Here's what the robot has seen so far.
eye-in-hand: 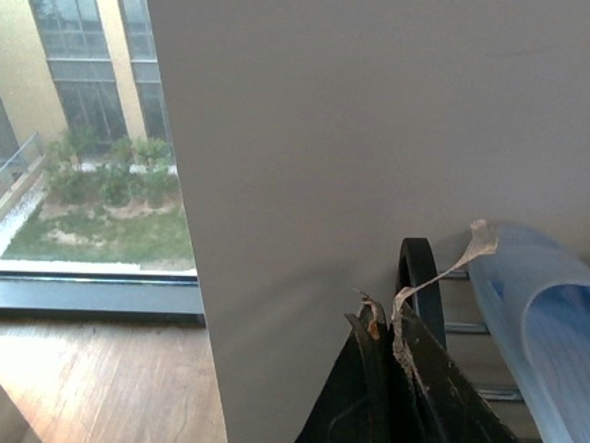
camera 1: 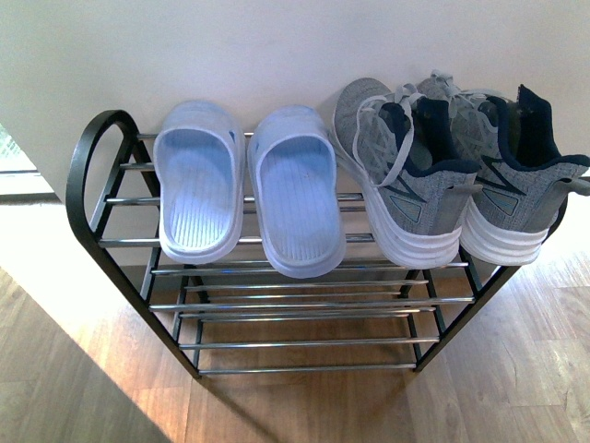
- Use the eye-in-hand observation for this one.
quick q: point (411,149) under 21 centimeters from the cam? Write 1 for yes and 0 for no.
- 0
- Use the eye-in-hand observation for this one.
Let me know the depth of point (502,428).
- Around 6.7 centimeters
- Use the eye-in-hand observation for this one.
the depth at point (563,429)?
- Around 30.1 centimeters
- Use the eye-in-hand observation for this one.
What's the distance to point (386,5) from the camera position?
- Around 37.7 centimeters
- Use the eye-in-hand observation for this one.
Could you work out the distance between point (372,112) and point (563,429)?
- Around 25.8 centimeters
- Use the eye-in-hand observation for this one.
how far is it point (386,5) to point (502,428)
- Around 36.0 centimeters
